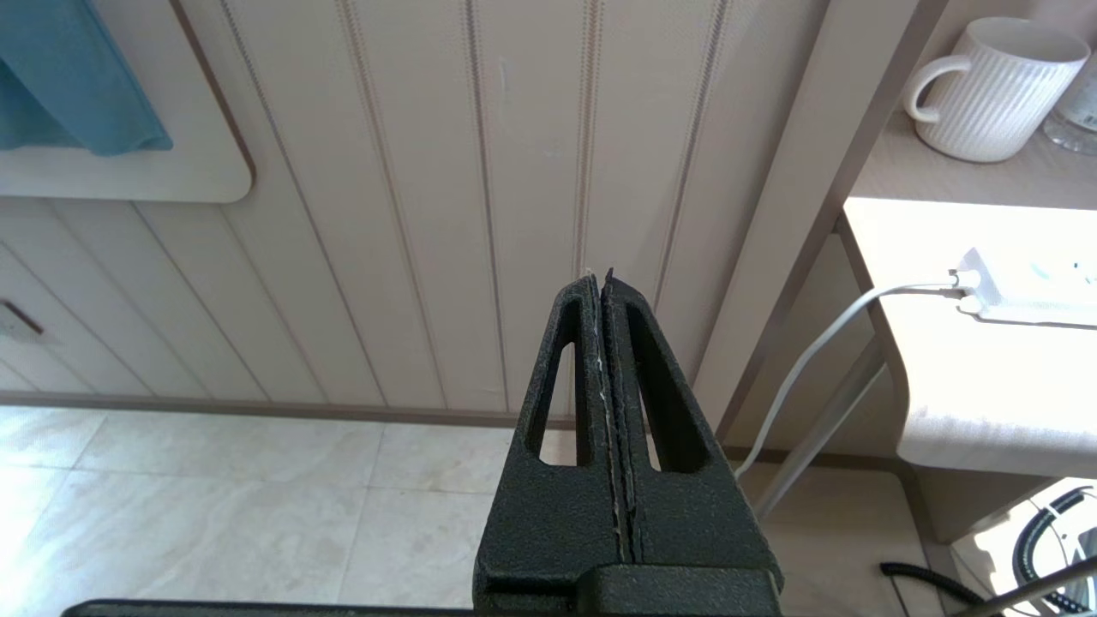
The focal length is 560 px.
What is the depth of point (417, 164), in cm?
73.6
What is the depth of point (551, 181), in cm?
73.1
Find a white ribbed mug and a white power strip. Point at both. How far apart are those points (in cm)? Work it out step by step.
White ribbed mug: pixel (1011, 67), depth ≈ 44.5 cm
White power strip: pixel (1030, 285), depth ≈ 37.2 cm
Difference in the image plane ≈ 18.6 cm
Depth difference = 44.5 - 37.2 = 7.3 cm
Straight-line distance = √(difference in the image plane² + depth difference²) = √(18.6² + 7.3²) = 20.0 cm
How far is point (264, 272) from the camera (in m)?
0.94
